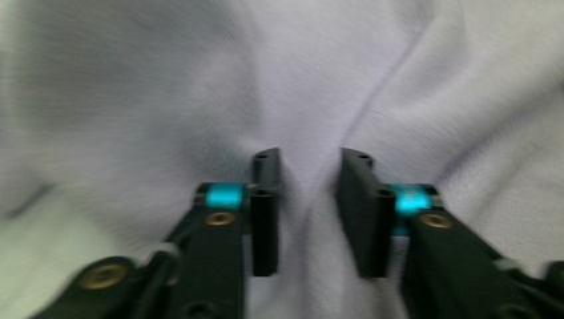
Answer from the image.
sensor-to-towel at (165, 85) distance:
106 mm
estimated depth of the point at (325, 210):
98 mm
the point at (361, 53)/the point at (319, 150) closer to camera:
The point at (319, 150)
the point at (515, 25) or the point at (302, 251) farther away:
The point at (515, 25)
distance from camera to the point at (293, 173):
105 mm
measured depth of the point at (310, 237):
94 mm
